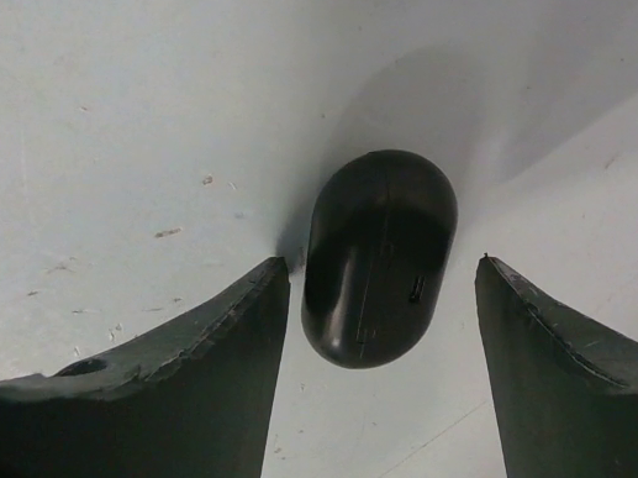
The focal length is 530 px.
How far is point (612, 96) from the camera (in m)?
0.166
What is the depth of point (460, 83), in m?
0.143
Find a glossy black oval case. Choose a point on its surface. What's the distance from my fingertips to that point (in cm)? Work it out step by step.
Where the fingertips would meet: pixel (381, 267), depth ≈ 14.9 cm
Glossy black oval case: pixel (384, 209), depth ≈ 13.5 cm
Ahead = object depth − fingertip depth = 13.5 − 14.9 = -1.4 cm
Right of the fingertips ≈ 0.1 cm
Down from the fingertips ≈ -1.6 cm
Total distance = √(ahead² + right² + down²) = √((-1.4)² + 0.1² + (-1.6)²) = 2.1 cm
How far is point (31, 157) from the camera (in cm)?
11.3
